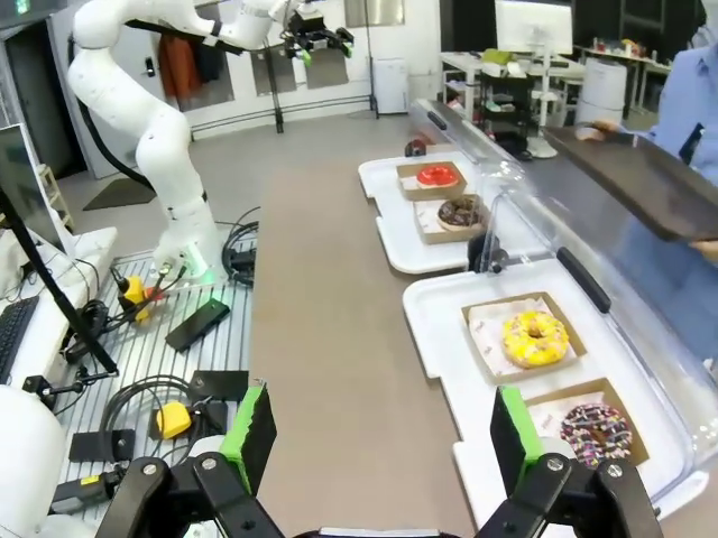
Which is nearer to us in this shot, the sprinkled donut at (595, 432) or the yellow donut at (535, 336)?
The sprinkled donut
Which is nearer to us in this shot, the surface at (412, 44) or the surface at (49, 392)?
The surface at (49, 392)
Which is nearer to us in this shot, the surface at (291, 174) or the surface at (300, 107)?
The surface at (291, 174)
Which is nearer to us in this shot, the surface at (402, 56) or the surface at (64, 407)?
The surface at (64, 407)
